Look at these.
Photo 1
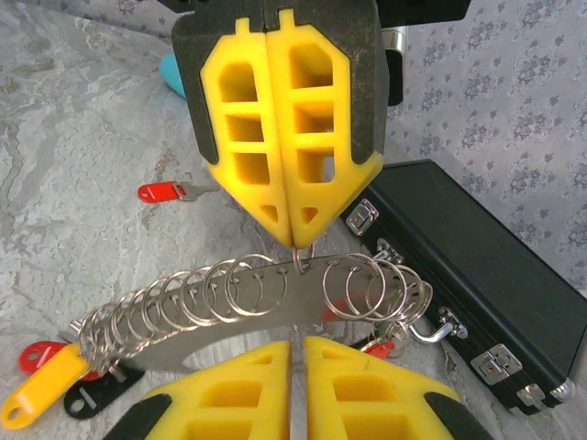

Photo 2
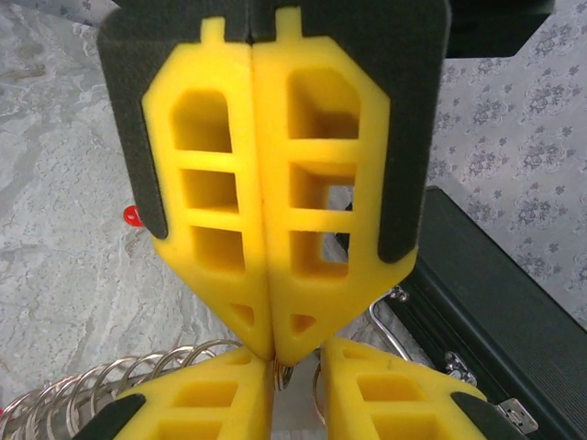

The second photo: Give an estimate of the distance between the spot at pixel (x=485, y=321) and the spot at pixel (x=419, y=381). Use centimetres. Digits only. 31.2
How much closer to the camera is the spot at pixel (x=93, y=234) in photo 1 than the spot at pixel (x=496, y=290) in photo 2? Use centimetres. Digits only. 10.0
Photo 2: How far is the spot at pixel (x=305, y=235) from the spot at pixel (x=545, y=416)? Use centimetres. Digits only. 33.5
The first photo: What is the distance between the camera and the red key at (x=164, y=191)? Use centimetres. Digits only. 34.6
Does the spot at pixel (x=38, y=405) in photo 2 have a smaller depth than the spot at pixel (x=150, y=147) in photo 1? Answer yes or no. Yes.
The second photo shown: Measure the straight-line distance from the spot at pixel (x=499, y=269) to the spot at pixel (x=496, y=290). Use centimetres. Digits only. 4.9
